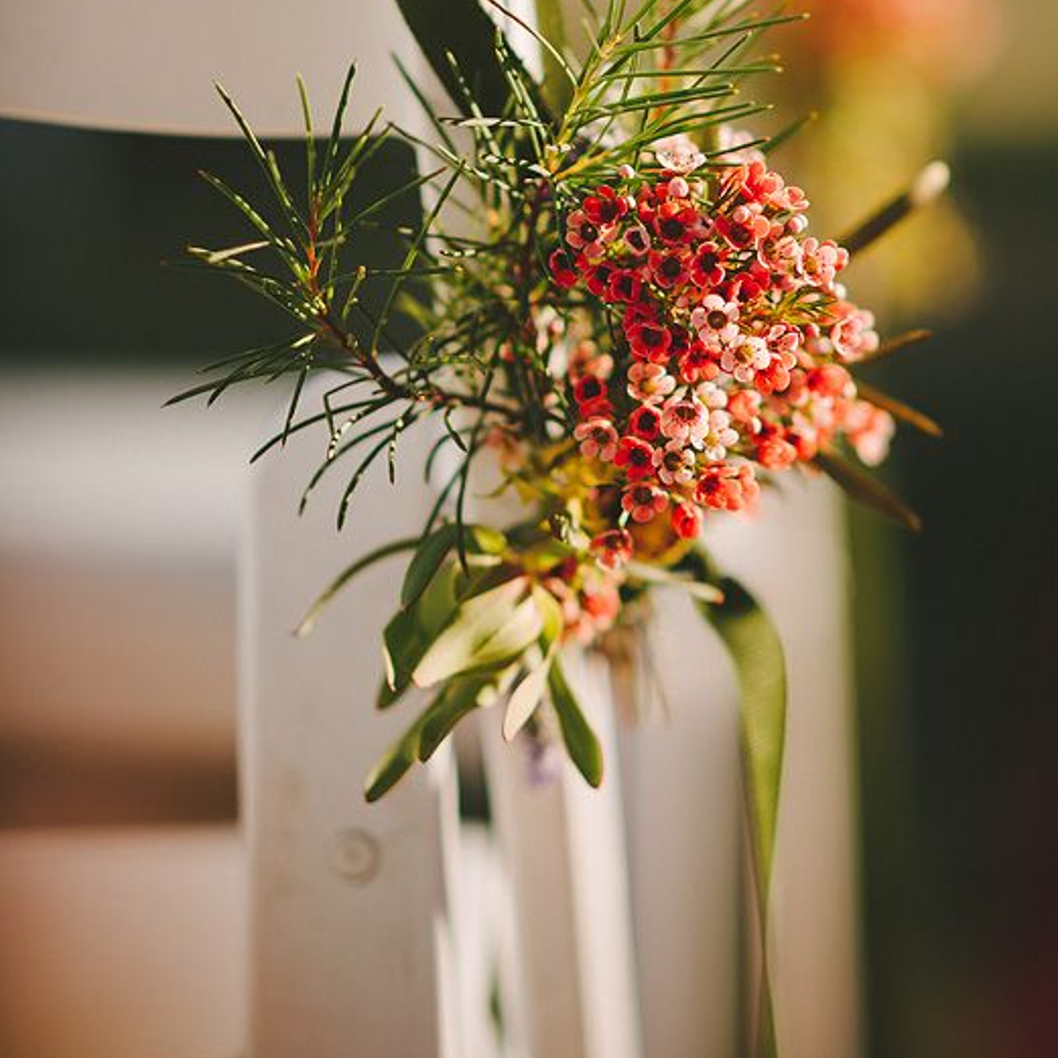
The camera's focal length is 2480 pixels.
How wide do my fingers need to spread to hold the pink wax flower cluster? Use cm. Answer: I'd estimate 8.8 cm.
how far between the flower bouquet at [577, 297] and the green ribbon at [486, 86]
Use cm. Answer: Roughly 8.0 cm.
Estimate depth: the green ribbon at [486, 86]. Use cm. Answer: The depth is 78.2 cm.
